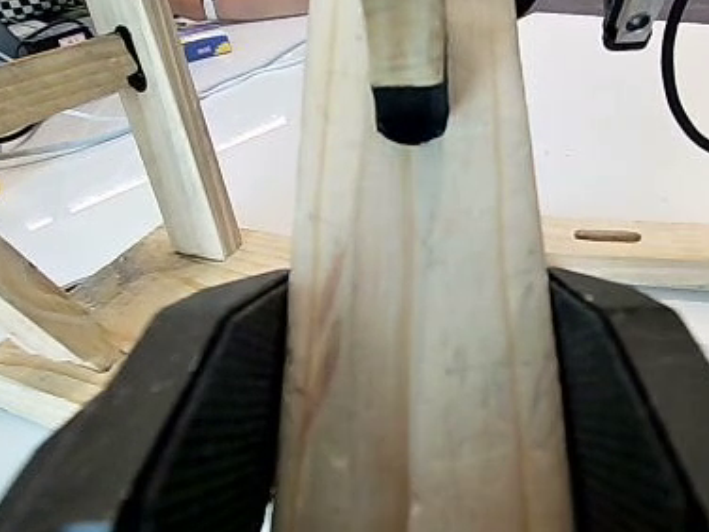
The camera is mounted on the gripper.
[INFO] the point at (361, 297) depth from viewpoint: 8.1 centimeters.
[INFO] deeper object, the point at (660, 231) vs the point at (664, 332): The point at (660, 231).
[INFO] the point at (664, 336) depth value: 6.5 centimeters.
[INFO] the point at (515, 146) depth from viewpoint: 8.7 centimeters.
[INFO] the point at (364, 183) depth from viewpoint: 8.6 centimeters.
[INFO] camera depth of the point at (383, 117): 8.5 centimeters.
